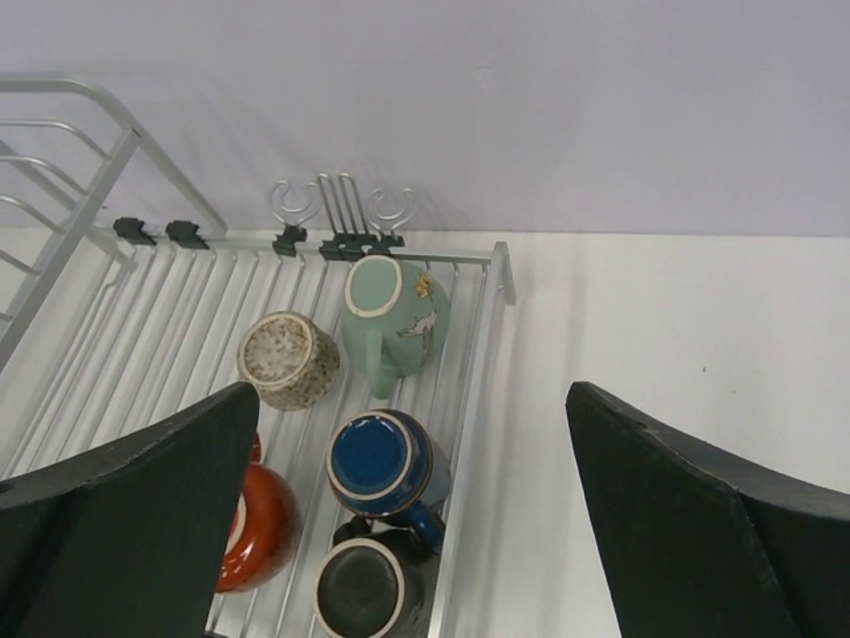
Prompt: Width across the mint-teal cup near (396, 305), please.
Response: 8.3 cm

Prompt: Which one is more in the foreground, the mint-teal cup near (396, 305) or the dish rack near (125, 319)?
Response: The mint-teal cup

